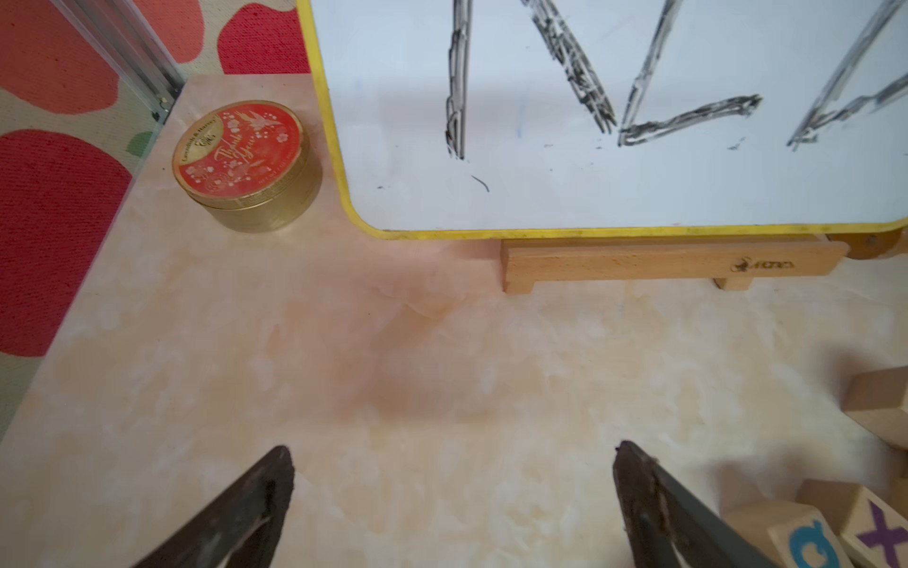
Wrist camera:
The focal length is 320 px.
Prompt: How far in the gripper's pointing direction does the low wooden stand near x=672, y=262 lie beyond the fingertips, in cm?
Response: ~10.3 centimeters

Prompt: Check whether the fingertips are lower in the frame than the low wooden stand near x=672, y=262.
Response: Yes

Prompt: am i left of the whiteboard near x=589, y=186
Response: Yes

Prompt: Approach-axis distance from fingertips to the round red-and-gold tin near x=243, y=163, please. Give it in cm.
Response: ~18.6 centimeters

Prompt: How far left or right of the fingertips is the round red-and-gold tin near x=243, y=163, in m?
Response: Left by 0.153 meters

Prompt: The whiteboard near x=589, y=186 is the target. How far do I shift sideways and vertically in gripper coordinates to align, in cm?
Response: Right by 7.8 centimeters; up by 5.1 centimeters

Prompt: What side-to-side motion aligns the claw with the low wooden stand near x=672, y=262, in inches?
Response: Right by 5.0 inches

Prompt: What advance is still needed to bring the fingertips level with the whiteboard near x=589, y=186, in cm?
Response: ~11.6 centimeters

